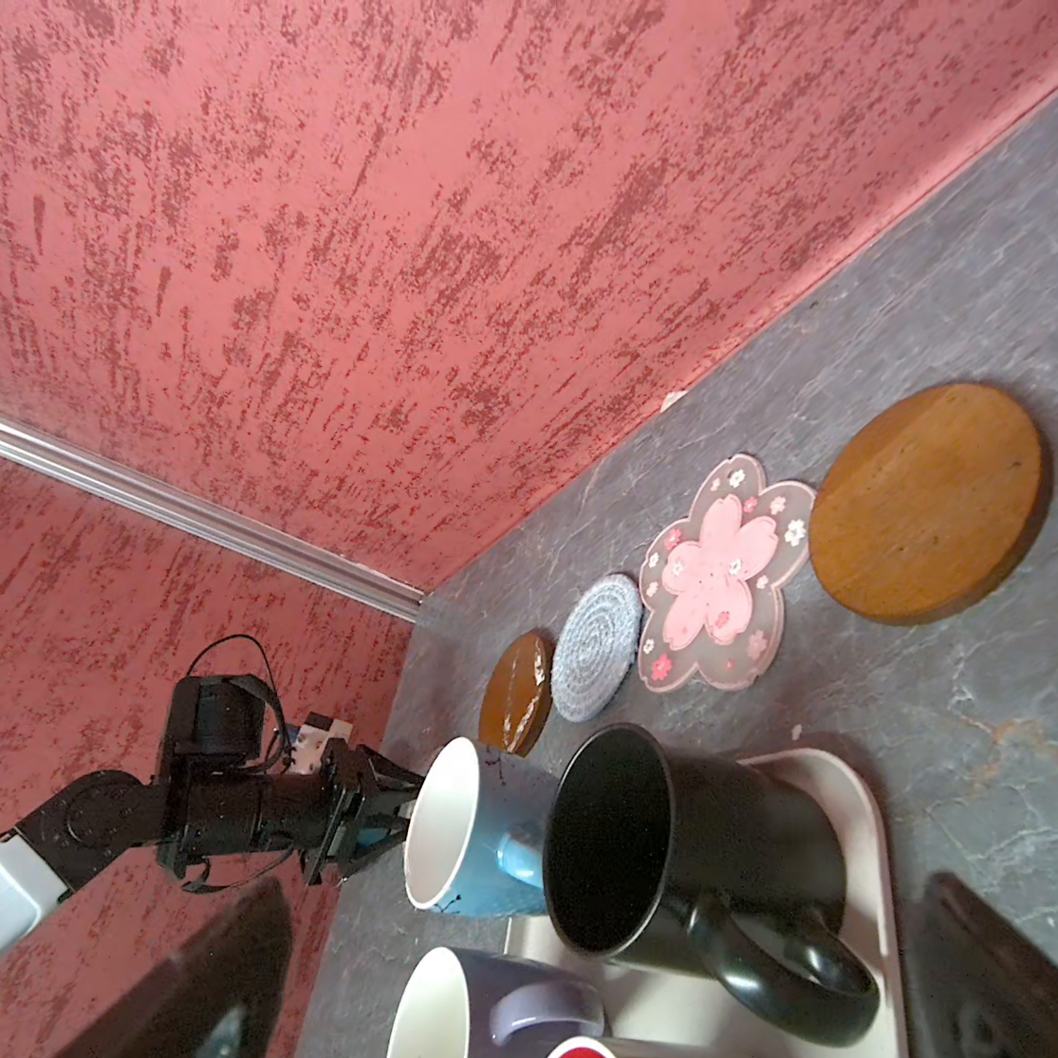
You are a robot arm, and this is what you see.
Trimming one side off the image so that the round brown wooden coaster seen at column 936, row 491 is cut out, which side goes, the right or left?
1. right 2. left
1
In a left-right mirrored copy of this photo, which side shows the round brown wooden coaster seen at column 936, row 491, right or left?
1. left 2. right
1
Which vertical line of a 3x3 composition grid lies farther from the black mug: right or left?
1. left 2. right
1
